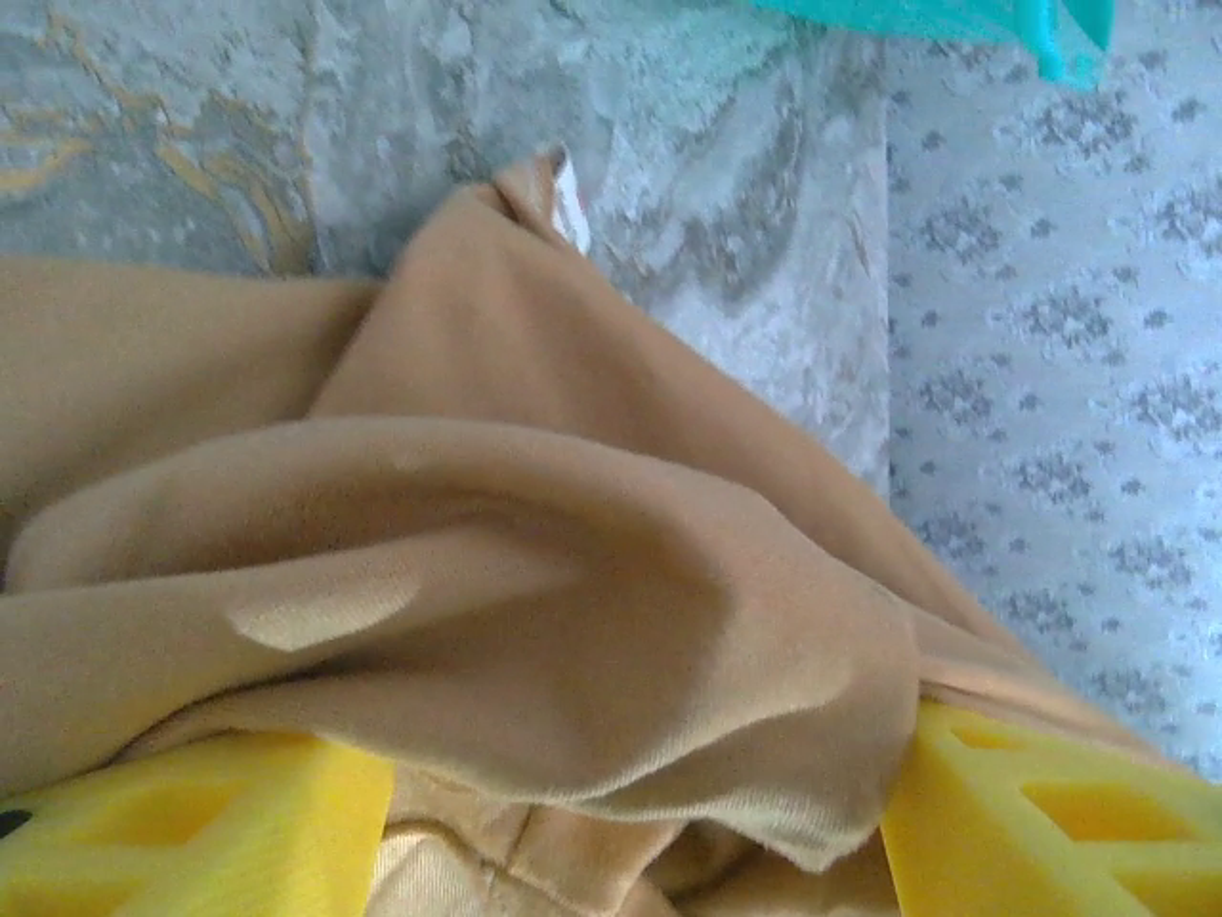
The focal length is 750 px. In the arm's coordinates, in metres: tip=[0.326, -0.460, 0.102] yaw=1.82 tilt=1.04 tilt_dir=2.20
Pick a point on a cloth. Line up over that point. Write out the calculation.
Cloth: pixel (573, 574)
Spot straight below the gripper: (630, 741)
Offset right in the picture ≈ -0.013 m
Offset up in the picture ≈ 0.024 m
Picture right, in the arm's axes = (cos(yaw), sin(yaw)) = (cos(1.82), sin(1.82)) = (-0.247, 0.969)
Picture up, in the arm's axes = (-sin(yaw), cos(yaw)) = (-0.969, -0.247)
Move = offset right * picture right + offset up * picture up = -0.013 * (-0.247, 0.969) + 0.024 * (-0.969, -0.247) = (-0.020, -0.019) m
New position = tip + move = (0.326, -0.460) + (-0.020, -0.019) = (0.306, -0.479) m
Length of the move = sqrt((-0.020)^2 + (-0.019)^2) = 0.028 m
Lined up before moving (within 0.02 m)? 0.028 >= 0.02, so no
